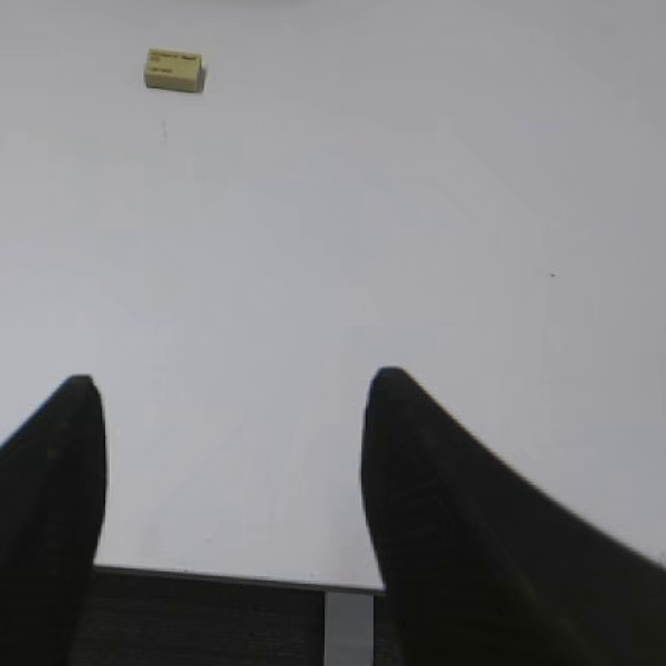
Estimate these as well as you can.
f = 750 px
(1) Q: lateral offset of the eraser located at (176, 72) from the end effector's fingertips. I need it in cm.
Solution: left: 3cm
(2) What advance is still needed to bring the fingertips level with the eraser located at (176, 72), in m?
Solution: 0.34m
